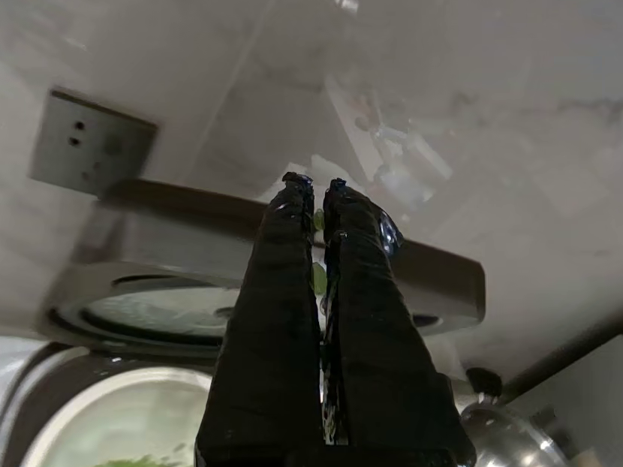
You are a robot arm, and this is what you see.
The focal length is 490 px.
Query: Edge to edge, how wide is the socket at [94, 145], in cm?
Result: about 8.6cm
